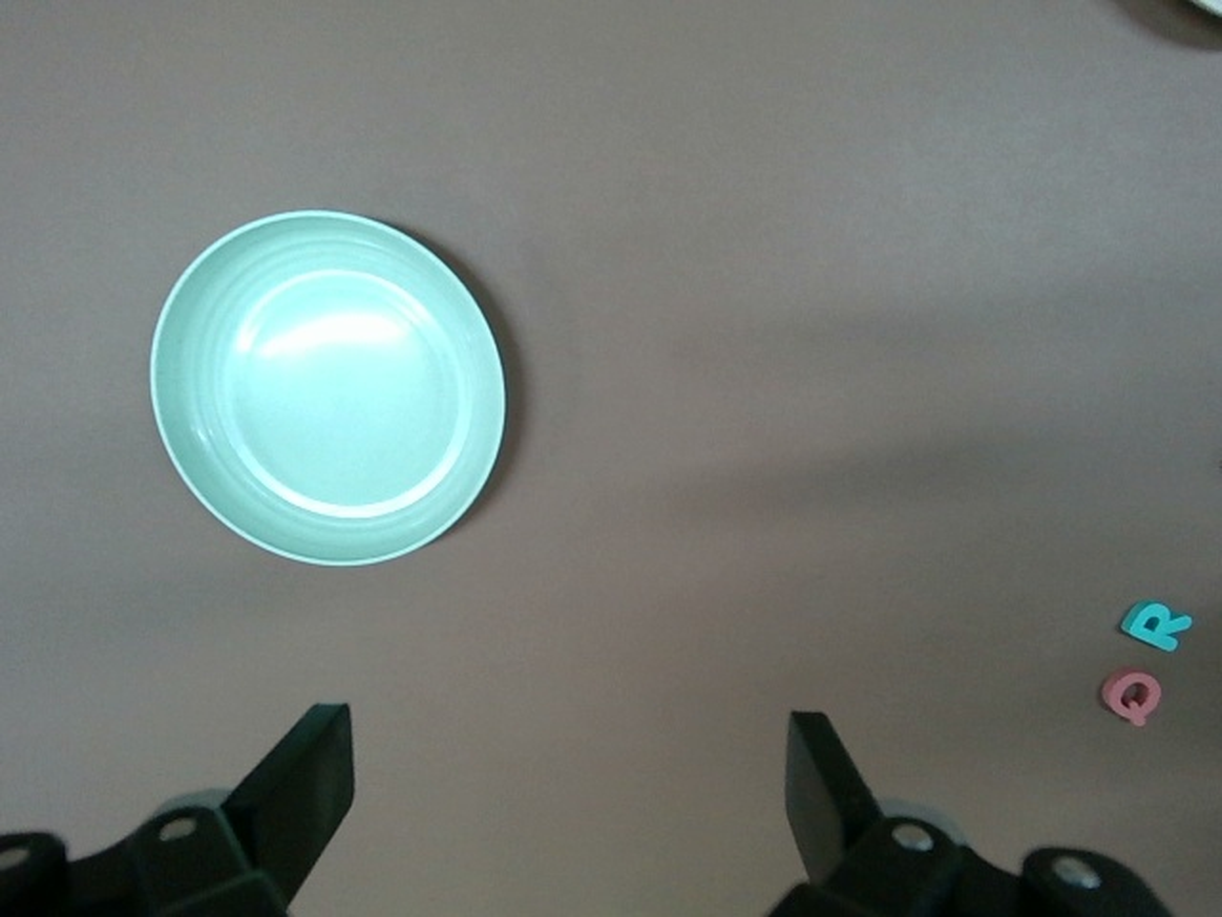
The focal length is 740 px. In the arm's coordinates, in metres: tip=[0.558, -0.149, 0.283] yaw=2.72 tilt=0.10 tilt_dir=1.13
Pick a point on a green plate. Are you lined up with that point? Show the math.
Green plate: pixel (329, 381)
Going straight down, the gripper lands at: (600, 481)
Offset right in the image ≈ -0.158 m
Offset up in the image ≈ 0.063 m
Image right, in the arm's axes = (cos(yaw), sin(yaw)) = (cos(2.72), sin(2.72)) = (-0.912, 0.409)
Image up, in the arm's axes = (-sin(yaw), cos(yaw)) = (-0.409, -0.912)
Move = offset right × image right + offset up × image up = -0.158 × (-0.912, 0.409) + 0.063 × (-0.409, -0.912) = (0.118, -0.122) m
Target = tip + move = (0.558, -0.149) + (0.118, -0.122) = (0.676, -0.271) m
Length of the move = √(0.118² + (-0.122)²) = 0.170 m
Lined up (within 0.02 m)? 0.170 ≥ 0.02, so no
